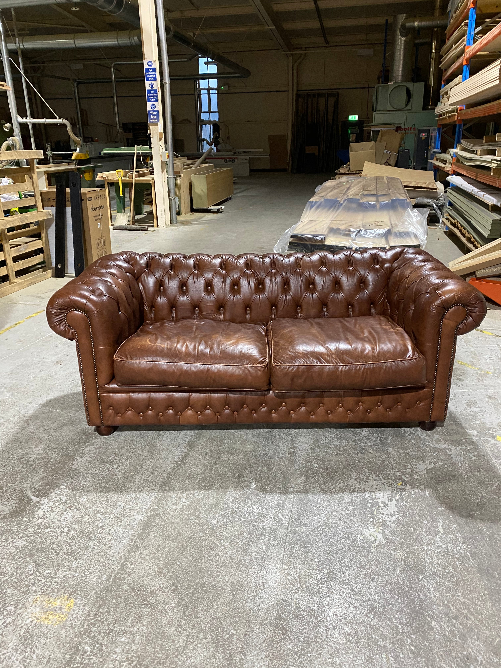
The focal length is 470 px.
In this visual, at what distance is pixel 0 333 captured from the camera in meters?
3.62

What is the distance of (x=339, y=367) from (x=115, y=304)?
107 cm

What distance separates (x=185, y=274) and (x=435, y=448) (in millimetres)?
1568

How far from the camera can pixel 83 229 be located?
16.3 feet

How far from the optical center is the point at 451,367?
2.16 metres

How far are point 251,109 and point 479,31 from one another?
11.9 meters

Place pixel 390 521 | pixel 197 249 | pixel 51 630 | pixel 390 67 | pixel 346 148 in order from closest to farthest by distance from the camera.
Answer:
pixel 51 630, pixel 390 521, pixel 197 249, pixel 390 67, pixel 346 148

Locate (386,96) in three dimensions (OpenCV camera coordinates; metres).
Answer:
(2.81, -4.88, 9.73)

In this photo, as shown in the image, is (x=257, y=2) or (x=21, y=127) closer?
(x=257, y=2)

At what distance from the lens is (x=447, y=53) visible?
797 centimetres

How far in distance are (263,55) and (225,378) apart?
1730cm

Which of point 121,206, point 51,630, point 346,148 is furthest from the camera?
point 346,148

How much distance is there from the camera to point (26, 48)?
11.4m

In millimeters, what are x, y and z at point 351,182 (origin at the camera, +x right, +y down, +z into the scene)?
(1197, -1796, 5617)

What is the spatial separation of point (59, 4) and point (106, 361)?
401 inches

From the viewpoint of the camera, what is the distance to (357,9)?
12047 mm

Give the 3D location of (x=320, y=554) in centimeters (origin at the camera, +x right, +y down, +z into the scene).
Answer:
(24, 76, 163)

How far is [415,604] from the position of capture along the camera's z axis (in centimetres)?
144

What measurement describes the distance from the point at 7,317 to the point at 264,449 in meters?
2.81

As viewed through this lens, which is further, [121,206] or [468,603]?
[121,206]

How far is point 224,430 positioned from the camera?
238 centimetres

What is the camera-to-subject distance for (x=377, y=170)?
22.9ft

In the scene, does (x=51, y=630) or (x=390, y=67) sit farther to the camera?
(x=390, y=67)
